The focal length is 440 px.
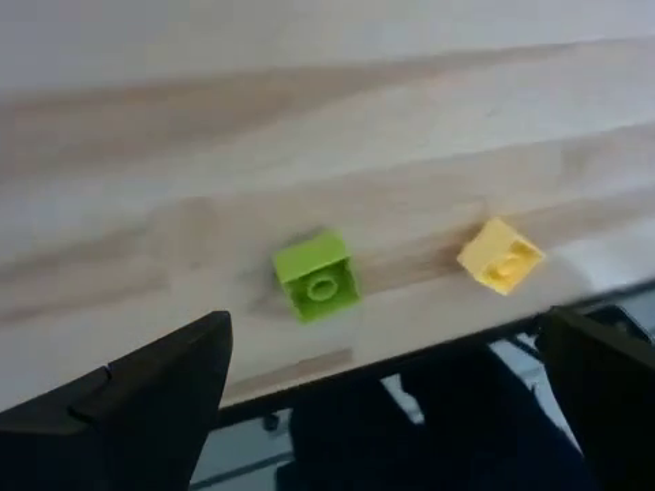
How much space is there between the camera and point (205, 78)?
6.08 inches

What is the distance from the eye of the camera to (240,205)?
18.9cm

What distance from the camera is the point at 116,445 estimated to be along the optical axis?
6.4cm

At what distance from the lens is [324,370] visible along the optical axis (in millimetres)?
276

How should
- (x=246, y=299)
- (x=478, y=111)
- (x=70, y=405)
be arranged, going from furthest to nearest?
(x=246, y=299) > (x=478, y=111) > (x=70, y=405)

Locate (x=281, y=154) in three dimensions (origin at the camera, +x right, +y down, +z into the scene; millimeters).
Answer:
(-18, -37, 181)

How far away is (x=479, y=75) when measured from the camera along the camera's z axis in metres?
0.187

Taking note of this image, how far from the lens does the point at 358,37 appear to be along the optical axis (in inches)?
6.37

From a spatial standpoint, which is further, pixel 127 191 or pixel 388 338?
pixel 388 338

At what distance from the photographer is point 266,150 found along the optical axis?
177mm

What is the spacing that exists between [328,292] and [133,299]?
87 millimetres

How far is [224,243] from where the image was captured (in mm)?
198

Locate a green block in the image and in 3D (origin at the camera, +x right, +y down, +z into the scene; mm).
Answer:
(317, 277), at (-4, 14, 196)

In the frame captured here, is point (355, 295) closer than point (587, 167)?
Yes

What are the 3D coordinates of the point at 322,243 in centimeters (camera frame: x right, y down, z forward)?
(-0.2, -0.1, 20.0)

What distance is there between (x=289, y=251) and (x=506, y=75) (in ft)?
0.405

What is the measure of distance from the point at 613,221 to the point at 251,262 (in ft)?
0.784

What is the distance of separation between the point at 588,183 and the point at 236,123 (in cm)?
20.6

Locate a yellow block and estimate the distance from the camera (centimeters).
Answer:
(500,257), 23.1 centimeters
